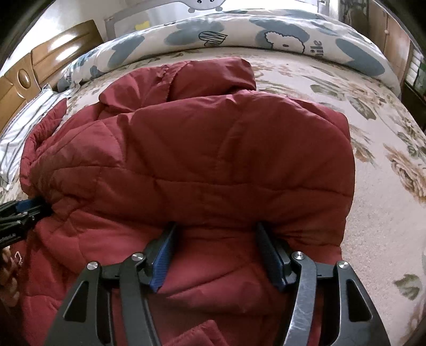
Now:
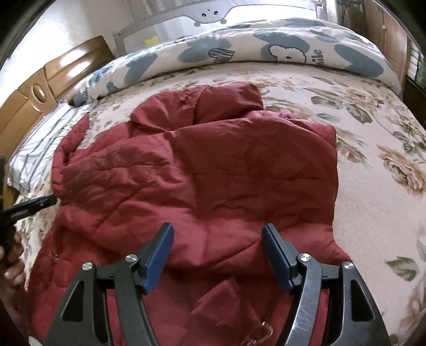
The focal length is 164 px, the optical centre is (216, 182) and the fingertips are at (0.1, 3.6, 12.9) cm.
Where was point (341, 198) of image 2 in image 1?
[350, 202]
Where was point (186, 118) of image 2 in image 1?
[160, 95]
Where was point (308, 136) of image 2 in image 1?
[316, 121]
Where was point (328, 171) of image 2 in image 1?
[339, 168]
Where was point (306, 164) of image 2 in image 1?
[312, 159]
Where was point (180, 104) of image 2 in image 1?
[155, 81]
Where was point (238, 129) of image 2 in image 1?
[216, 112]
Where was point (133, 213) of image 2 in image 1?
[85, 225]
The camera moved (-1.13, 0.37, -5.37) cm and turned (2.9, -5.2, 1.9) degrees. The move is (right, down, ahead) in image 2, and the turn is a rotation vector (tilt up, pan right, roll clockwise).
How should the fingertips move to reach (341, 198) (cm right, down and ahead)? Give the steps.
In image 1: (350, 202)
Lens distortion: too large to triangulate
Depth by eye ~ 16.2 cm
Right of the camera ~ 15.8 cm
Down from the camera ~ 2.0 cm
Offset = (right, down, depth) - fingertips = (15.8, 2.0, 16.2) - (0.1, 3.6, 12.9) = (15.7, -1.6, 3.3) cm
Between the fingers? no
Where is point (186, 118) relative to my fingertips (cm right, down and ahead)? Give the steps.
In image 1: (160, 95)
Lens distortion: too large to triangulate
Depth by eye ~ 24.4 cm
Right of the camera ~ -4.7 cm
Down from the camera ~ -10.2 cm
Offset = (right, down, depth) - fingertips = (-4.7, -10.2, 24.4) - (0.1, 3.6, 12.9) = (-4.8, -13.8, 11.5) cm
Between the fingers? no
